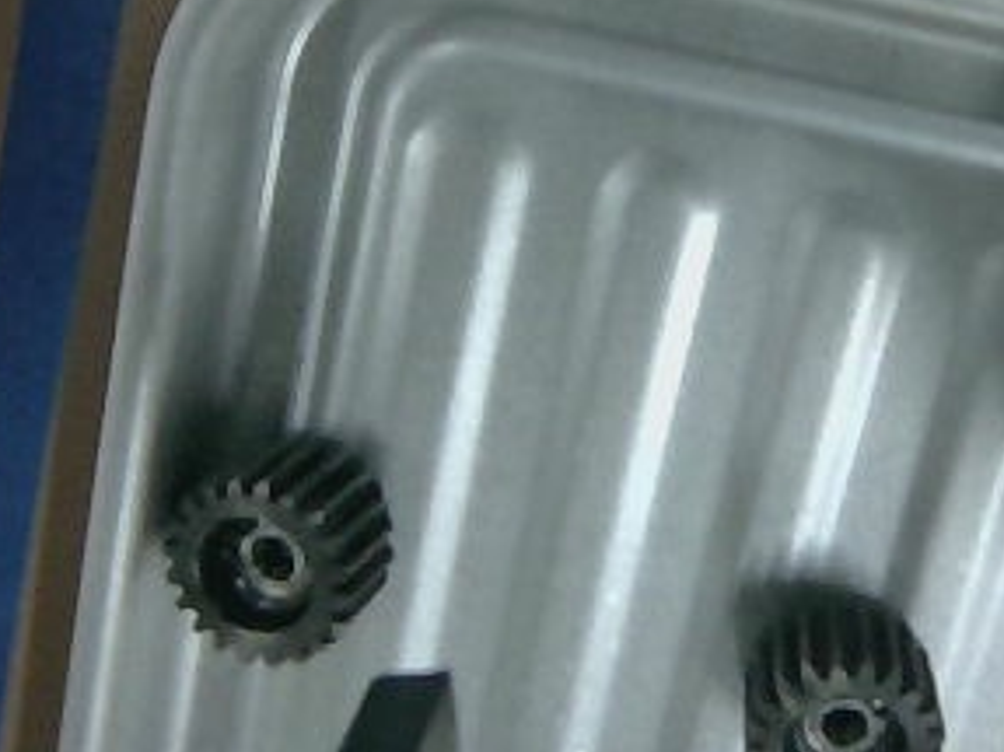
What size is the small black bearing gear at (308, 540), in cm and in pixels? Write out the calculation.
Actual size ≈ 2.3 cm
Edges: (182, 608), (383, 500)
Size in the image = √((383 - 182)² + (608 - 500)²) = 228 px
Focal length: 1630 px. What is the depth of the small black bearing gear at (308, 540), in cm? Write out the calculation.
Distance = focal length · actual size / size in the image = 1630 · 2.3 / 228 = 16.4 cm
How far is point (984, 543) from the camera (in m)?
0.179
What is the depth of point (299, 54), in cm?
16.2
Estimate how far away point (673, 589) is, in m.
0.180
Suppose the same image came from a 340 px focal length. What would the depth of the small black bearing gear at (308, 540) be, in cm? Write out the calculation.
Distance = focal length · actual size / size in the image = 340 · 2.3 / 228 = 3.4 cm
